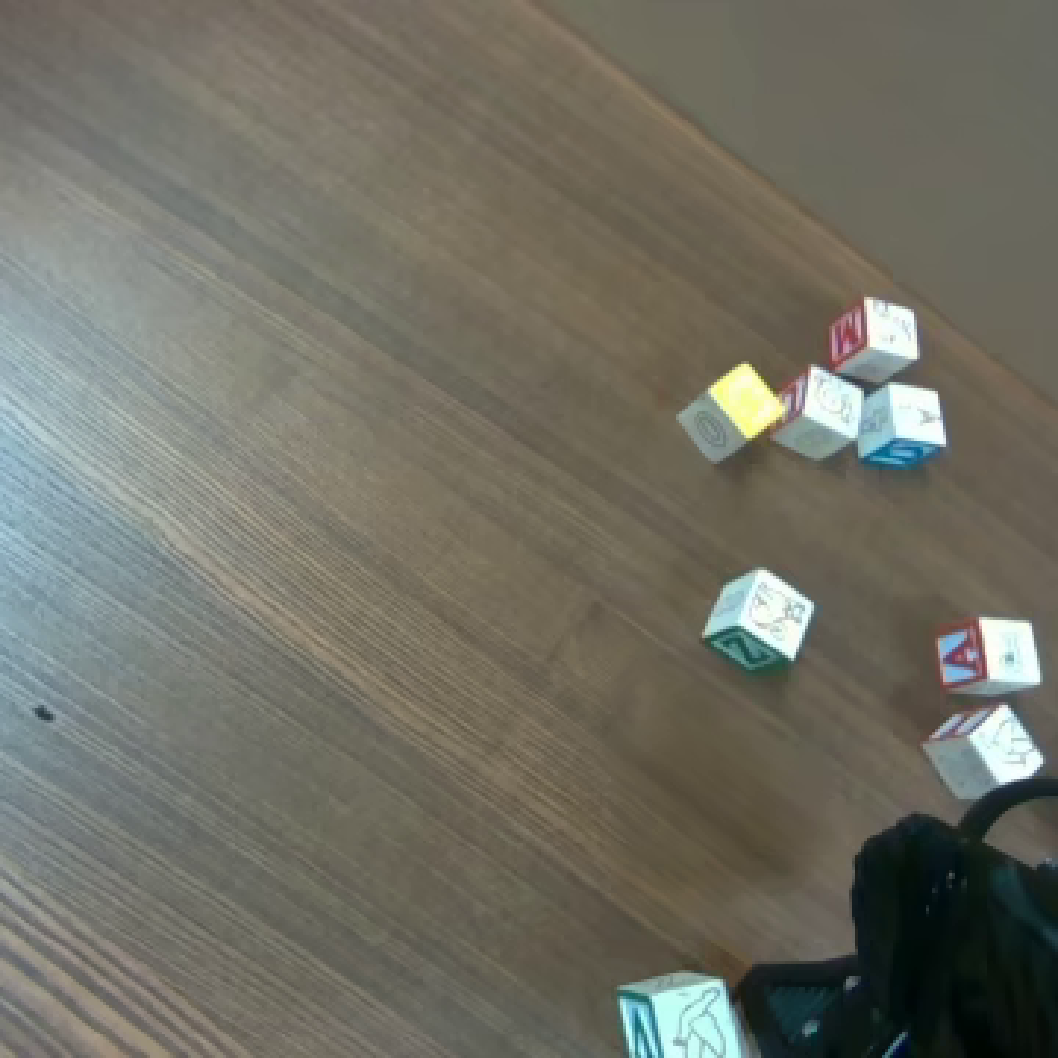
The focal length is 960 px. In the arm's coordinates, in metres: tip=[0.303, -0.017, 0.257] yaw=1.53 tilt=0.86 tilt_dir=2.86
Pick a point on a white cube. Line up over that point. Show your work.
White cube: pixel (983, 750)
Going straight down, the gripper lands at: (208, 893)
Offset right in the image: about 0.323 m
Offset up in the image: about 0.062 m
Image right, in the arm's axes = (cos(yaw), sin(yaw)) = (cos(1.53), sin(1.53)) = (0.041, 0.999)
Image up, in the arm's axes = (-sin(yaw), cos(yaw)) = (-0.999, 0.041)
Move = offset right * image right + offset up * image up = 0.323 * (0.041, 0.999) + 0.062 * (-0.999, 0.041) = (-0.049, 0.325) m
Target = tip + move = (0.303, -0.017) + (-0.049, 0.325) = (0.254, 0.308) m
Length of the move = sqrt((-0.049)^2 + 0.325^2) = 0.329 m
Lined up to begin with (within 0.02 m)? 0.329 >= 0.02, so no
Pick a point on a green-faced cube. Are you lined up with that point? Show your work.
Green-faced cube: pixel (765, 612)
Going straight down, the gripper lands at: (208, 893)
Offset right in the image: about 0.219 m
Offset up in the image: about 0.115 m
Image right, in the arm's axes = (cos(yaw), sin(yaw)) = (cos(1.53), sin(1.53)) = (0.041, 0.999)
Image up, in the arm's axes = (-sin(yaw), cos(yaw)) = (-0.999, 0.041)
Move = offset right * image right + offset up * image up = 0.219 * (0.041, 0.999) + 0.115 * (-0.999, 0.041) = (-0.106, 0.223) m
Target = tip + move = (0.303, -0.017) + (-0.106, 0.223) = (0.197, 0.206) m
Length of the move = sqrt((-0.106)^2 + 0.223^2) = 0.247 m
Lined up (within 0.02 m)? 0.247 >= 0.02, so no
